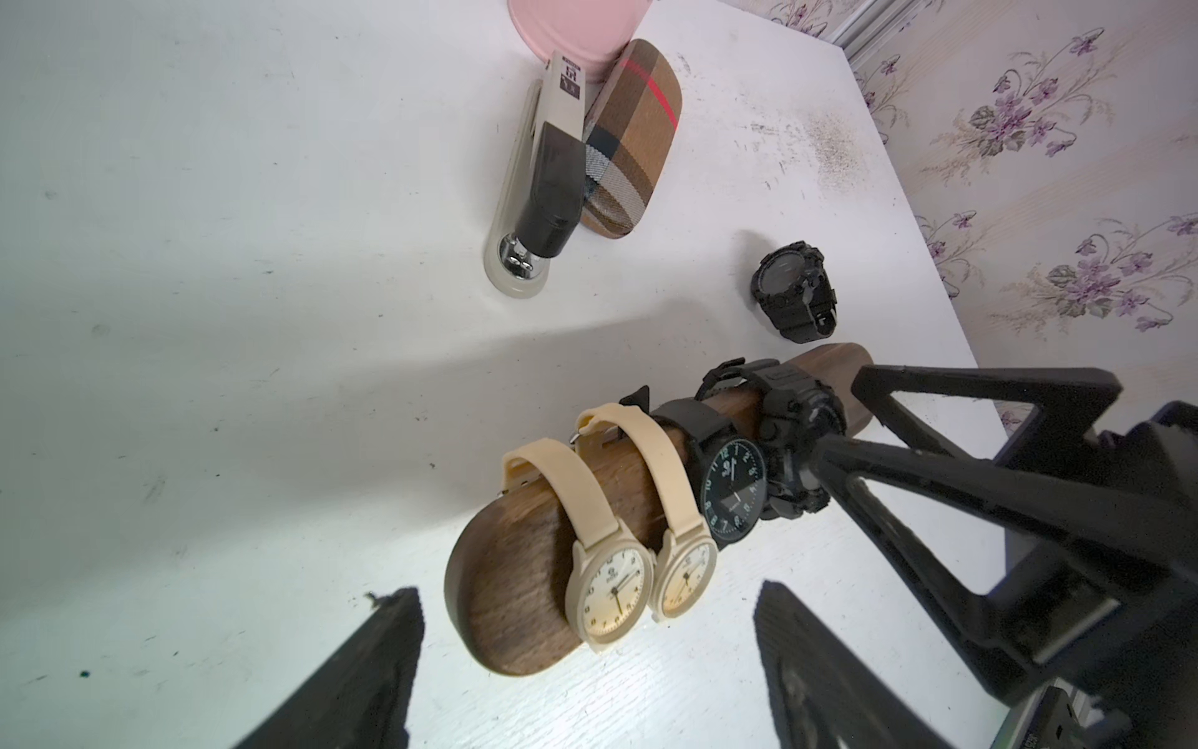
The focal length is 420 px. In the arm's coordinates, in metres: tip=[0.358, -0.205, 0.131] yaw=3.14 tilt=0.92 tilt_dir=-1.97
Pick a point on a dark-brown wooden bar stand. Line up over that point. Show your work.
Dark-brown wooden bar stand: pixel (509, 560)
Where the gripper would land: (538, 589)
Offset right in the picture ≈ -0.010 m
Offset up in the picture ≈ 0.008 m
Picture right, in the arm's axes = (cos(yaw), sin(yaw)) = (cos(3.14), sin(3.14)) = (-1.000, 0.002)
Picture up, in the arm's axes = (-sin(yaw), cos(yaw)) = (-0.002, -1.000)
Move = offset right × picture right + offset up × picture up = -0.010 × (-1.000, 0.002) + 0.008 × (-0.002, -1.000) = (0.010, -0.008) m
New position = tip + move = (0.358, -0.205) + (0.010, -0.008) = (0.368, -0.213) m
Distance to move = √(0.010² + (-0.008)²) = 0.013 m
Lined up to begin with (within 0.02 m)? 0.013 < 0.02, so yes
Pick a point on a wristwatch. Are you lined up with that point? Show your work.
Wristwatch: pixel (609, 586)
Where the gripper would land: (538, 589)
Offset right in the picture ≈ 0.022 m
Offset up in the picture ≈ 0.000 m
Picture right, in the arm's axes = (cos(yaw), sin(yaw)) = (cos(3.14), sin(3.14)) = (-1.000, 0.002)
Picture up, in the arm's axes = (-sin(yaw), cos(yaw)) = (-0.002, -1.000)
Move = offset right × picture right + offset up × picture up = 0.022 × (-1.000, 0.002) + 0.000 × (-0.002, -1.000) = (-0.022, 0.000) m
New position = tip + move = (0.358, -0.205) + (-0.022, 0.000) = (0.336, -0.205) m
Distance to move = √((-0.022)² + 0.000²) = 0.022 m
Lined up (within 0.02 m)? 0.022 ≥ 0.02, so no
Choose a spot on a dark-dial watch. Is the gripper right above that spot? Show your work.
Dark-dial watch: pixel (725, 466)
Where the gripper would land: (538, 589)
Offset right in the picture ≈ 0.074 m
Offset up in the picture ≈ 0.038 m
Picture right, in the arm's axes = (cos(yaw), sin(yaw)) = (cos(3.14), sin(3.14)) = (-1.000, 0.002)
Picture up, in the arm's axes = (-sin(yaw), cos(yaw)) = (-0.002, -1.000)
Move = offset right × picture right + offset up × picture up = 0.074 × (-1.000, 0.002) + 0.038 × (-0.002, -1.000) = (-0.074, -0.038) m
New position = tip + move = (0.358, -0.205) + (-0.074, -0.038) = (0.284, -0.243) m
Distance to move = √((-0.074)² + (-0.038)²) = 0.083 m
Lined up (within 0.02 m)? 0.083 ≥ 0.02, so no
